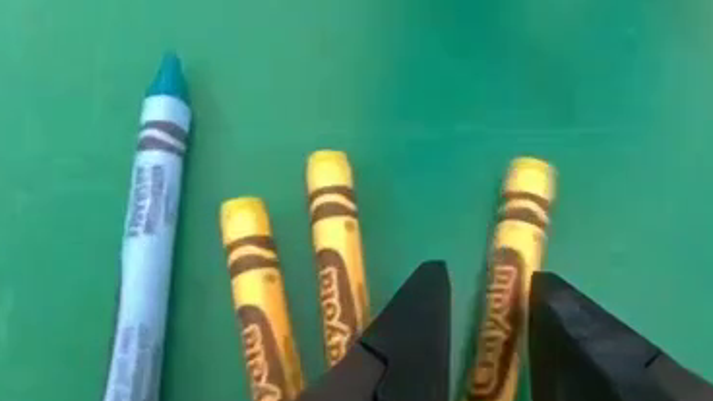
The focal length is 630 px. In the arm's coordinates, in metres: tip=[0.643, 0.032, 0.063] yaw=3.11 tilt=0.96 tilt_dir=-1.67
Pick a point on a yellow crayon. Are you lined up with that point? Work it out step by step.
Yellow crayon: at (496, 334)
Where the gripper would land if it went straight down: (481, 316)
Error right in the picture ~ 0.003 m
Error up in the picture ~ -0.003 m
Picture right, in the arm's axes = (cos(yaw), sin(yaw)) = (cos(3.11), sin(3.11)) = (-1.000, 0.032)
Picture up, in the arm's axes = (-sin(yaw), cos(yaw)) = (-0.032, -1.000)
Move = error right * picture right + error up * picture up = 0.003 * (-1.000, 0.032) + (-0.003) * (-0.032, -1.000) = (-0.003, 0.003) m
Goal = tip + move = (0.643, 0.032) + (-0.003, 0.003) = (0.640, 0.035) m
Length of the move = sqrt((-0.003)**2 + 0.003**2) = 0.004 m
Lined up (within 0.02 m)? 0.004 < 0.02, so yes
